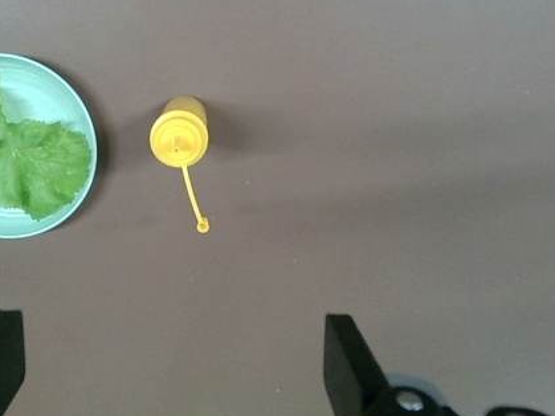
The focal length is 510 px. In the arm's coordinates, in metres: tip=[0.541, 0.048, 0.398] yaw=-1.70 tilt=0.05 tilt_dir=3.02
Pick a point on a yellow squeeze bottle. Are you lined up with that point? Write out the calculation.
Yellow squeeze bottle: at (178, 133)
Going straight down, the gripper lands at: (195, 161)
Offset right in the picture ≈ -0.014 m
Offset up in the picture ≈ 0.023 m
Picture right, in the arm's axes = (cos(yaw), sin(yaw)) = (cos(-1.70), sin(-1.70)) = (-0.129, -0.992)
Picture up, in the arm's axes = (-sin(yaw), cos(yaw)) = (0.992, -0.129)
Move = offset right * picture right + offset up * picture up = -0.014 * (-0.129, -0.992) + 0.023 * (0.992, -0.129) = (0.025, 0.011) m
Target = tip + move = (0.541, 0.048) + (0.025, 0.011) = (0.566, 0.059) m
Distance to move = sqrt(0.025^2 + 0.011^2) = 0.027 m
Lined up (within 0.02 m)? 0.027 >= 0.02, so no
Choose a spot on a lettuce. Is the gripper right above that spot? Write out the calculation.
Lettuce: at (31, 163)
Going straight down, the gripper lands at: (195, 161)
Offset right in the picture ≈ -0.180 m
Offset up in the picture ≈ -0.027 m
Picture right, in the arm's axes = (cos(yaw), sin(yaw)) = (cos(-1.70), sin(-1.70)) = (-0.129, -0.992)
Picture up, in the arm's axes = (-sin(yaw), cos(yaw)) = (0.992, -0.129)
Move = offset right * picture right + offset up * picture up = -0.180 * (-0.129, -0.992) + (-0.027) * (0.992, -0.129) = (-0.004, 0.182) m
Target = tip + move = (0.541, 0.048) + (-0.004, 0.182) = (0.537, 0.230) m
Distance to move = sqrt((-0.004)^2 + 0.182^2) = 0.182 m
Lined up (within 0.02 m)? 0.182 >= 0.02, so no
